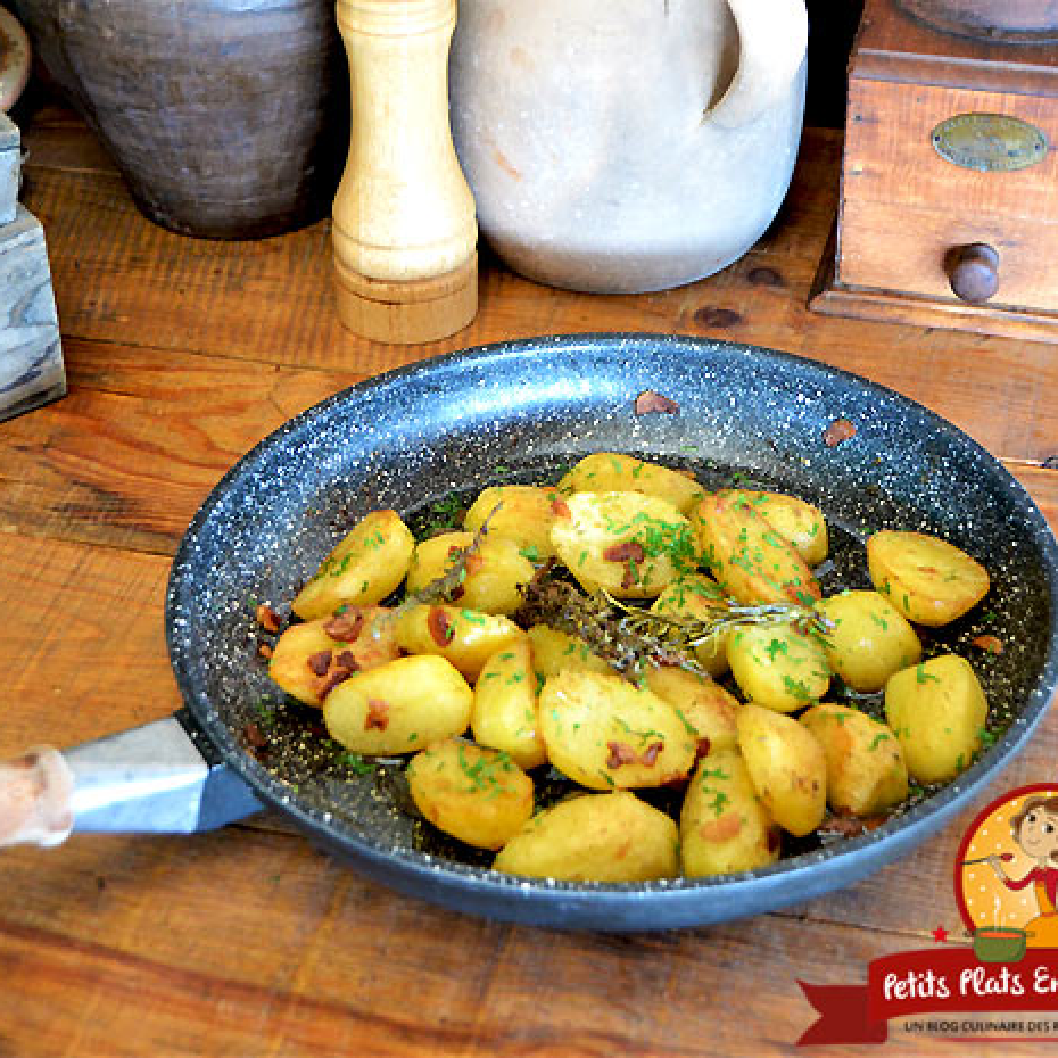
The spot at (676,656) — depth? 32.2 inches.
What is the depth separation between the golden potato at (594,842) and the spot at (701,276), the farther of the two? 13.2 inches.
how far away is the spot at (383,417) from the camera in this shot 38.2 inches.
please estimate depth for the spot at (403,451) 38.4 inches.
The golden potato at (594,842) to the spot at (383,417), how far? 9.7 inches.
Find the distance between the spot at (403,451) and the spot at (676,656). 7.7 inches.
